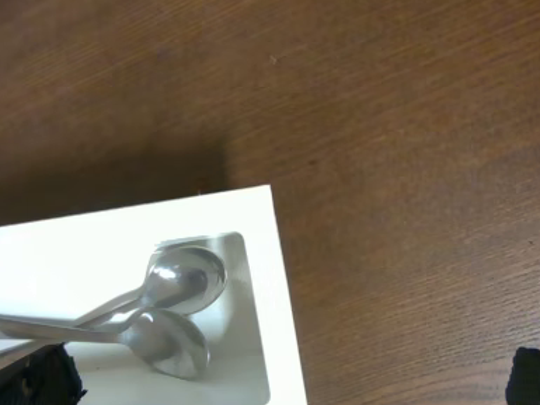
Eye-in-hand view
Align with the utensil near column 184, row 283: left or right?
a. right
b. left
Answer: b
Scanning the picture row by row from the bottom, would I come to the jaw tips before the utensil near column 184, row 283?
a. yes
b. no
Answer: a
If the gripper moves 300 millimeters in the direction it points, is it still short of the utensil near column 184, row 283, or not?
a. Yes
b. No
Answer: b
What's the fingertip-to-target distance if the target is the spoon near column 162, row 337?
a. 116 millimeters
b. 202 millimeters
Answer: b
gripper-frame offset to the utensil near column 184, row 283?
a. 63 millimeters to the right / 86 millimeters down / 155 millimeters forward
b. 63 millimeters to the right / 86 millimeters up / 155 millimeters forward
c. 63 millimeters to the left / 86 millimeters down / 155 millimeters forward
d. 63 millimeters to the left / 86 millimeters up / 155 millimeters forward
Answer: c
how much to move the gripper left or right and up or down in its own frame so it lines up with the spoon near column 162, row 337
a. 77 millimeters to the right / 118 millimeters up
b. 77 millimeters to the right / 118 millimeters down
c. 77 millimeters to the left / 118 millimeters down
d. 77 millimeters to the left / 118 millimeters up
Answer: c
